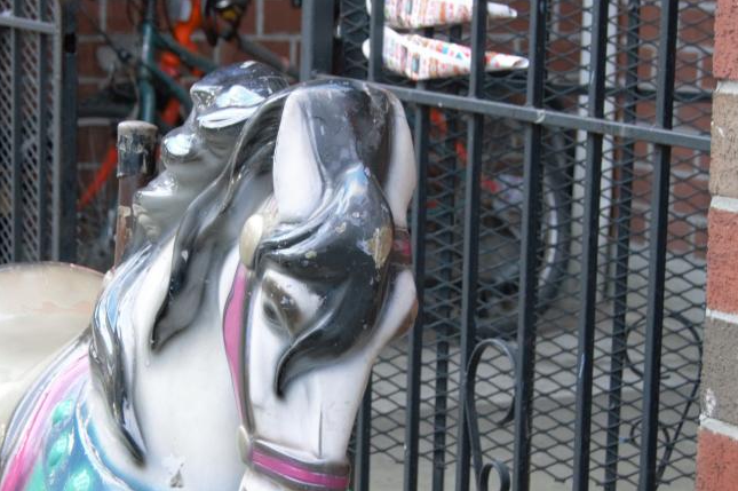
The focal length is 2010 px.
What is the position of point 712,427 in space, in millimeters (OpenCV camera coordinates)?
(431, 230, 2568)

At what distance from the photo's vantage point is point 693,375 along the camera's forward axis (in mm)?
5281

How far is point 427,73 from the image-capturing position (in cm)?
341

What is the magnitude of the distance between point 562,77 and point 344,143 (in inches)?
163

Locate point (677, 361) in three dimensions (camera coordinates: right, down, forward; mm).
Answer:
(872, 329, 5775)

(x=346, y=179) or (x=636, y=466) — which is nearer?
(x=346, y=179)

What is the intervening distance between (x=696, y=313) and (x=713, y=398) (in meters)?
3.09

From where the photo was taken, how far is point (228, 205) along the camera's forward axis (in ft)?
7.56

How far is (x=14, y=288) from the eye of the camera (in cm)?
302

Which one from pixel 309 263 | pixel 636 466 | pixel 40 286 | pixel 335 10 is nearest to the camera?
pixel 309 263

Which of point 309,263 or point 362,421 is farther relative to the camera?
point 362,421

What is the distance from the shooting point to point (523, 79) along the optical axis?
222 inches

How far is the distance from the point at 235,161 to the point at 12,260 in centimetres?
253

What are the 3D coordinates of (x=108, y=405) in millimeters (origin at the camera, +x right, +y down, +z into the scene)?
(-311, 191, 2380)

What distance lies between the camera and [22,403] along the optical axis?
2636mm

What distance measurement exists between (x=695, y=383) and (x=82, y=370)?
1.74 meters

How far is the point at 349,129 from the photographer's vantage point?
2176mm

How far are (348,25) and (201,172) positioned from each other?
48.4 inches

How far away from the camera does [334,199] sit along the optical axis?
213 cm

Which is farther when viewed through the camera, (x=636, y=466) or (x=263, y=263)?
(x=636, y=466)

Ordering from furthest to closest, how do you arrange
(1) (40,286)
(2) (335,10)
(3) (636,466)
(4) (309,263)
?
(3) (636,466), (2) (335,10), (1) (40,286), (4) (309,263)

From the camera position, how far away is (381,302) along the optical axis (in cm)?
216

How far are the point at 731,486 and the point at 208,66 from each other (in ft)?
14.3
